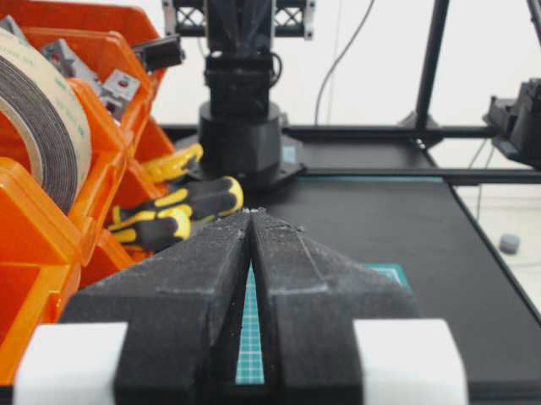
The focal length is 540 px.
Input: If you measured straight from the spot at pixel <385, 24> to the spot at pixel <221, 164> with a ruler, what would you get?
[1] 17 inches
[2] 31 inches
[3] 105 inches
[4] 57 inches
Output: [4] 57 inches
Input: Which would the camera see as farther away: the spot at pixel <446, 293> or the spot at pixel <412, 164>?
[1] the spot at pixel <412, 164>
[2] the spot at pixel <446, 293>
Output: [1] the spot at pixel <412, 164>
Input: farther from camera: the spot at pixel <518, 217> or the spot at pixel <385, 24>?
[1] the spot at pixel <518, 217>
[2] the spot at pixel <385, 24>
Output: [1] the spot at pixel <518, 217>
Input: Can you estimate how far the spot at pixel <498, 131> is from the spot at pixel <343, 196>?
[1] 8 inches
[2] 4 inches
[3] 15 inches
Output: [3] 15 inches
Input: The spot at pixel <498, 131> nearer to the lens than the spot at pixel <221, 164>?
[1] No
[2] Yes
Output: [1] No
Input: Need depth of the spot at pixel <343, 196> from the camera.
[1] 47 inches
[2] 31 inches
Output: [2] 31 inches
